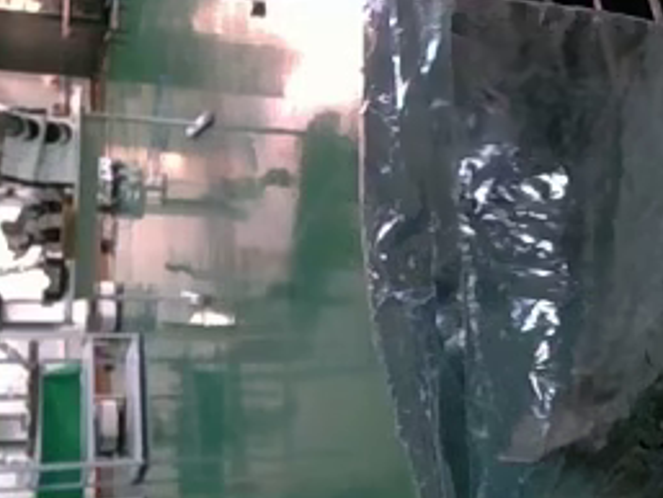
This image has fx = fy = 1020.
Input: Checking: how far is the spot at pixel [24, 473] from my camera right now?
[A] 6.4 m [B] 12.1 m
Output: [A]
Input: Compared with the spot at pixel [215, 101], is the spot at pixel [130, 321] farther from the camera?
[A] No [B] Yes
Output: [B]
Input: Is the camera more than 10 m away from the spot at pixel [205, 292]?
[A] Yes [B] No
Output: [B]
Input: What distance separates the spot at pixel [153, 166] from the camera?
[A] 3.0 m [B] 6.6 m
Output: [B]
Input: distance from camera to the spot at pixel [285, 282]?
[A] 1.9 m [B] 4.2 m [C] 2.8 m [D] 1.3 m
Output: [B]
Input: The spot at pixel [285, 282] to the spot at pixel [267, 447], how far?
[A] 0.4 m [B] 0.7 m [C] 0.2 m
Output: [B]
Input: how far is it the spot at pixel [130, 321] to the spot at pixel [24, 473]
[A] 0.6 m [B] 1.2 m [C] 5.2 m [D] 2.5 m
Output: [B]
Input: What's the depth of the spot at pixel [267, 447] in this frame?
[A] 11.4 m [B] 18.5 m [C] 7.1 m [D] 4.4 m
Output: [D]
